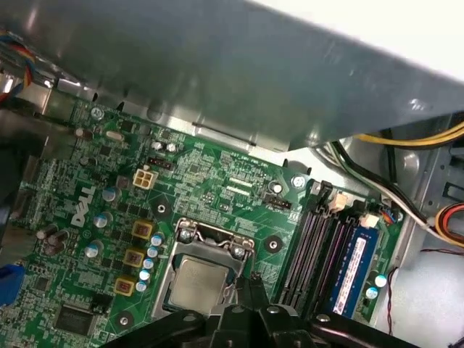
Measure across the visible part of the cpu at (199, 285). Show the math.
True span ≈ 3.2 cm
Edges: (174, 279), (223, 292)
Span in the image = √((223 - 174)² + (292 - 279)²) = 51 px
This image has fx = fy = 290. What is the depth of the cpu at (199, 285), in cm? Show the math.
Distance = focal length × true span / span in the image = 290 × 3.2 / 51 = 18.2 cm
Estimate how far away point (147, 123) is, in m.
0.180
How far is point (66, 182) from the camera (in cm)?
17.7
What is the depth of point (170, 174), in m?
0.182
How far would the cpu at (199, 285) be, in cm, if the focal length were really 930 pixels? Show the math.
Distance = focal length × true span / span in the image = 930 × 3.2 / 51 = 58.4 cm
